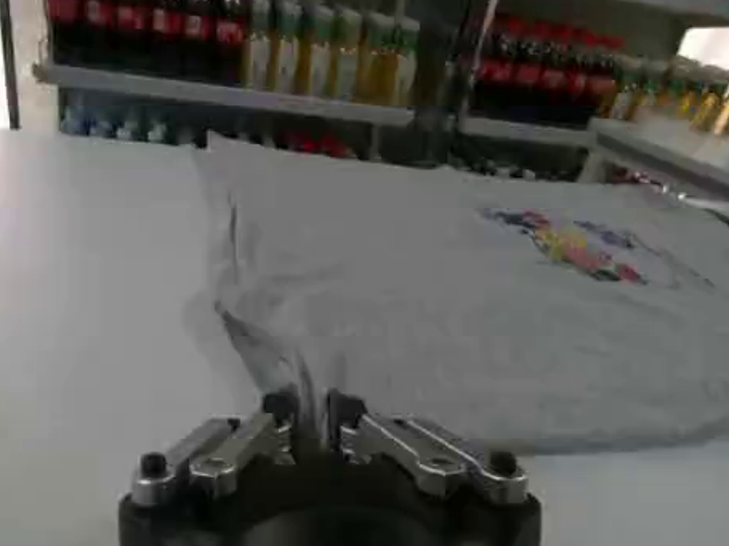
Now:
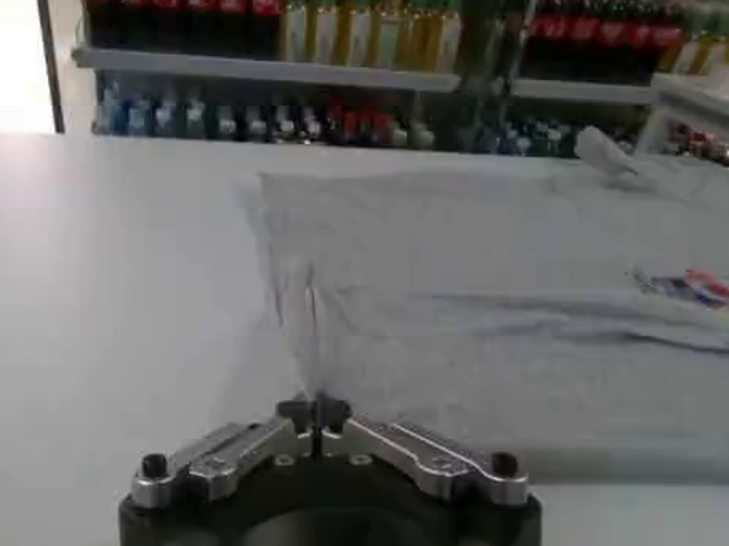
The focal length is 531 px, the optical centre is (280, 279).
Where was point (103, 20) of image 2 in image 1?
[67, 39]
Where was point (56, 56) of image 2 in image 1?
[17, 72]
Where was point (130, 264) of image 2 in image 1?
[66, 244]
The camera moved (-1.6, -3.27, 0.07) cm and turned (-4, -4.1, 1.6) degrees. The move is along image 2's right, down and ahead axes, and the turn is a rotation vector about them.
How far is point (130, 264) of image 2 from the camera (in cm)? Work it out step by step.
In image 1: (66, 244)
Lens distortion: small
Without the rotation = (66, 244) rotated by (4, 4.1, -1.6) degrees = (106, 213)
Parallax in y = 213 − 264 = -51 px
Pixels from centre = 213 − 279 = -66 px
Depth = (focal length × move down − pixels from centre × move ahead) / parallax = (531 × (-3.27) − (-66) × 0.07) / (-51) = (-1736.37 − (-4.62)) / (-51) = -1731.75 / (-51) = 34.0 cm
